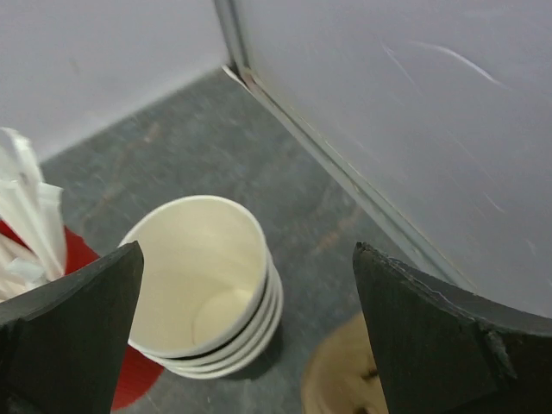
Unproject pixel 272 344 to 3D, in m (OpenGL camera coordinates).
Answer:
(-0.003, -0.117, -0.317)

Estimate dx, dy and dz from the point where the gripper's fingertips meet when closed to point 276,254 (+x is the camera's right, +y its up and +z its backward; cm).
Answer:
(1.2, -2.8, -21.5)

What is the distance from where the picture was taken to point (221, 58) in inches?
22.28

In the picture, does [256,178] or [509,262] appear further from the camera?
[256,178]

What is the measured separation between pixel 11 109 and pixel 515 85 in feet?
1.75

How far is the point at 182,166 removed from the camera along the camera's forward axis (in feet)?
1.47

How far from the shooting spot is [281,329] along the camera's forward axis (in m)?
0.32

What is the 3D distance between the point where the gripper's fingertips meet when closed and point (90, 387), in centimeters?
7.2

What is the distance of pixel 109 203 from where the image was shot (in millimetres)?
432

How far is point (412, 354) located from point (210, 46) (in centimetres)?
54.3

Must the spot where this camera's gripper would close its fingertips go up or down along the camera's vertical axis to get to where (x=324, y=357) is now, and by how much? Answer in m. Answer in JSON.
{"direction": "down", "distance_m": 0.077}

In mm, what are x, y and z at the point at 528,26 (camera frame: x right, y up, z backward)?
(127, 91, -196)

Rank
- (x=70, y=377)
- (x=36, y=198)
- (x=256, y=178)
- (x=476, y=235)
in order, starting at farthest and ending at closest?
(x=256, y=178) → (x=476, y=235) → (x=36, y=198) → (x=70, y=377)

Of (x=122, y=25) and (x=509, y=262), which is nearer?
(x=509, y=262)

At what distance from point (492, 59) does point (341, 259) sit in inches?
7.76

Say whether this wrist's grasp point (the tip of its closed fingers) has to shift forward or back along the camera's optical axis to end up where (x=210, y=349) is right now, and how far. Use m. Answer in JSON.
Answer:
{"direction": "forward", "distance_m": 0.030}

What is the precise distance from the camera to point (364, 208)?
380mm

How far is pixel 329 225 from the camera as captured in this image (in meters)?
0.37

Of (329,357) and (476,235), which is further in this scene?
(476,235)

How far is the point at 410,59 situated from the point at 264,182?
0.19m

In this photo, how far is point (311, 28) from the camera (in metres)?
0.37

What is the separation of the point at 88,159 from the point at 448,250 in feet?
1.45

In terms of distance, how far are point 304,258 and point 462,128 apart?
0.17 m

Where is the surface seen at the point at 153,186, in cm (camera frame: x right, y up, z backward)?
(-14.6, 2.4, -43.7)

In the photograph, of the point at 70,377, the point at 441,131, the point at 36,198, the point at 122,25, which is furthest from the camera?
the point at 122,25

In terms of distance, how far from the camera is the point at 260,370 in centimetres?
30.7

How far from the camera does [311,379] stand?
0.769 feet
